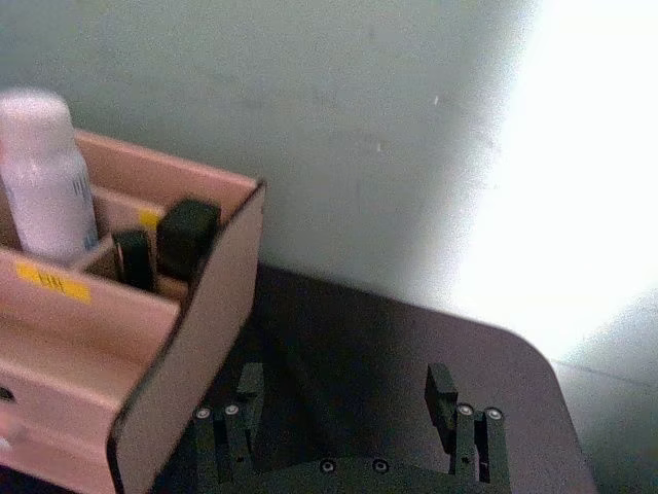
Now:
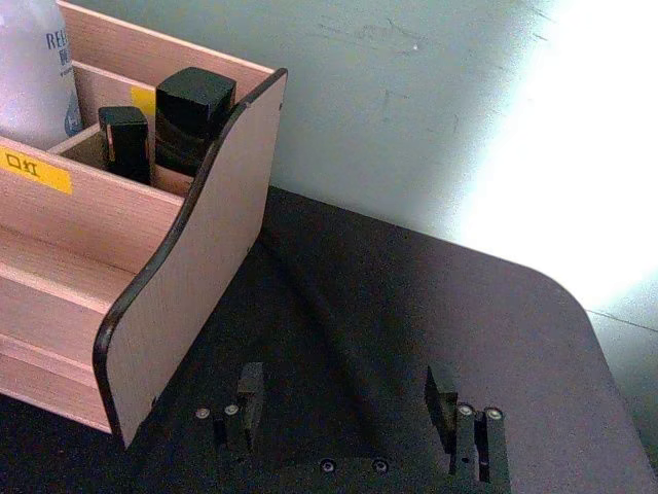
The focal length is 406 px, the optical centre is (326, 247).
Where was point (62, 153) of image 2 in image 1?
[82, 270]
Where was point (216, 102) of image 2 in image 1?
[204, 229]
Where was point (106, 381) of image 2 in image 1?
[116, 466]
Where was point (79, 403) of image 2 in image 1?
[93, 481]
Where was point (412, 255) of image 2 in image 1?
[390, 323]
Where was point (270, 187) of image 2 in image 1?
[259, 268]
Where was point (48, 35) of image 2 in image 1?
[75, 182]
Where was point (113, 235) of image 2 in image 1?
[123, 333]
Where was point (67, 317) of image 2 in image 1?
[86, 412]
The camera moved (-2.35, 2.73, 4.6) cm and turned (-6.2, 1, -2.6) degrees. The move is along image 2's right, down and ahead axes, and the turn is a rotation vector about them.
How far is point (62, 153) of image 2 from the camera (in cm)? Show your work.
Same point in image 1: (82, 270)
Lens distortion: small
Without the rotation = (82, 270) rotated by (6.2, -1, 2.6) degrees = (72, 215)
Parallax in y = 215 - 153 = 62 px
Pixels from centre = 215 - 247 = -32 px
Depth = (focal length × move down - pixels from centre × move ahead) / parallax = (406 × 2.73 - (-32) × 4.6) / 62 = (1108.38 - (-147.2)) / 62 = 1255.58 / 62 = 20.3 cm
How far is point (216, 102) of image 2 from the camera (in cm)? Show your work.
Same point in image 1: (204, 229)
Lens distortion: small
Without the rotation = (204, 229) rotated by (6.2, -1, 2.6) degrees = (197, 179)
Parallax in y = 179 - 102 = 77 px
Pixels from centre = 179 - 247 = -68 px
Depth = (focal length × move down - pixels from centre × move ahead) / parallax = (406 × 2.73 - (-68) × 4.6) / 77 = (1108.38 - (-312.8)) / 77 = 1421.18 / 77 = 18.5 cm
